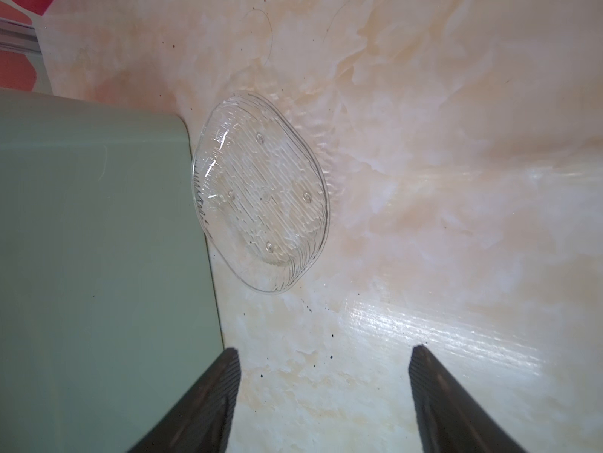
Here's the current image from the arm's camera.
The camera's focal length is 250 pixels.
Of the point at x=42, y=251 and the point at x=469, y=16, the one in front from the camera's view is the point at x=469, y=16.
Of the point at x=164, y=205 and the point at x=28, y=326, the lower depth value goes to the point at x=28, y=326.
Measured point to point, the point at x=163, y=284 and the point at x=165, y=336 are 4.9 centimetres apart.
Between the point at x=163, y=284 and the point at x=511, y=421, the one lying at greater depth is the point at x=163, y=284.
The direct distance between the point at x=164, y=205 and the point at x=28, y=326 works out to 11.7 centimetres.
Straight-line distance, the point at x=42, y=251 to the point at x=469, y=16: 28.9 centimetres.
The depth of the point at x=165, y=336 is 26.8 centimetres.
